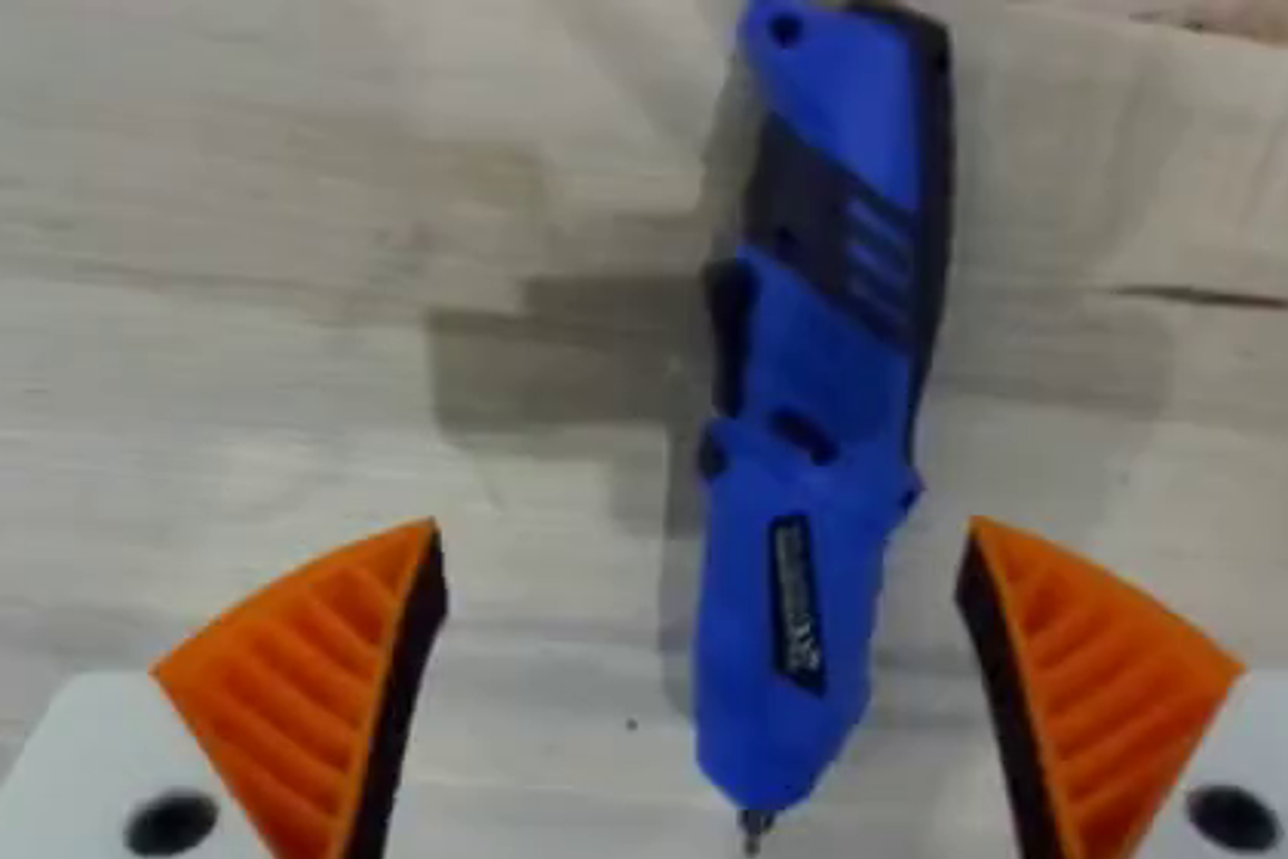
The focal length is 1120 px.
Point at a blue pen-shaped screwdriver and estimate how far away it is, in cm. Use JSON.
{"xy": [814, 400], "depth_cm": 25.8}
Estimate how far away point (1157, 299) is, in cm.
29.0
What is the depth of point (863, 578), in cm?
28.1
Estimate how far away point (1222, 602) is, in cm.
33.4
